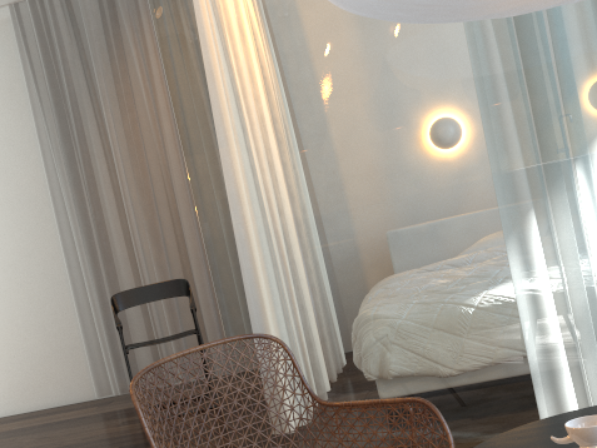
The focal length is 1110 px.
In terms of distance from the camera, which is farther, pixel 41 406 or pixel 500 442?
pixel 41 406

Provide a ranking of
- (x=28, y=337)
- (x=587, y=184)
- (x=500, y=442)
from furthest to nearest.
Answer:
1. (x=28, y=337)
2. (x=587, y=184)
3. (x=500, y=442)

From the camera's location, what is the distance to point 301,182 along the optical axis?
13.6 feet

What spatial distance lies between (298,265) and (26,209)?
13.5 feet

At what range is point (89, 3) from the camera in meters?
7.29

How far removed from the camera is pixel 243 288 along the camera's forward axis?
165 inches

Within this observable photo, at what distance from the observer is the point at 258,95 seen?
4146mm

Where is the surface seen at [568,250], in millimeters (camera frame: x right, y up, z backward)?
(943, -99, -4010)

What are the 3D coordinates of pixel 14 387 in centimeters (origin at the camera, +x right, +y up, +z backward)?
(-208, -119, -790)

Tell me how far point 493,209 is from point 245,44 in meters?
1.08

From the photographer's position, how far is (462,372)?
4.09m

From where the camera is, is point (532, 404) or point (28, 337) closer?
point (532, 404)

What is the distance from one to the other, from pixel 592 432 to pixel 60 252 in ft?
19.7

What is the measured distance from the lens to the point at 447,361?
410 centimetres

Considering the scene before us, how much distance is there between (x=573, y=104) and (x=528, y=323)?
30.7 inches

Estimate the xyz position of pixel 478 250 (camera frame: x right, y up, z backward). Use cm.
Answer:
(64, -10, -406)

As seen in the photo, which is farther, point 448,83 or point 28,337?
point 28,337

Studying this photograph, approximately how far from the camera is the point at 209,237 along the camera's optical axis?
421 cm

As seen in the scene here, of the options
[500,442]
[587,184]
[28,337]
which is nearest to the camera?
[500,442]

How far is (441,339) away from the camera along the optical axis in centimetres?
410

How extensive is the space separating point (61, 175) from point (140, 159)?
563 mm

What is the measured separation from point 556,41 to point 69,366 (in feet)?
16.0

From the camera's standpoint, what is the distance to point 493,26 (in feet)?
13.1
